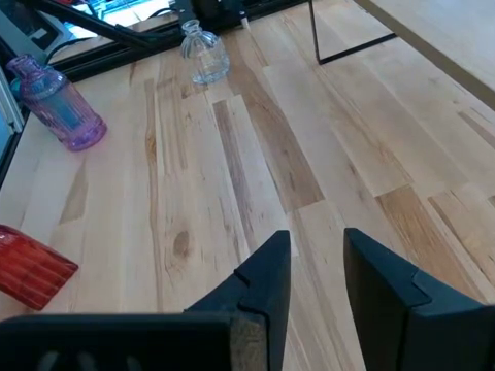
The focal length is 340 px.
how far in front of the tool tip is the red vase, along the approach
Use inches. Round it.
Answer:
6 inches.
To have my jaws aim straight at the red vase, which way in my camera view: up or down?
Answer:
Down.
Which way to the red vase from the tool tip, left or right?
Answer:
Left.
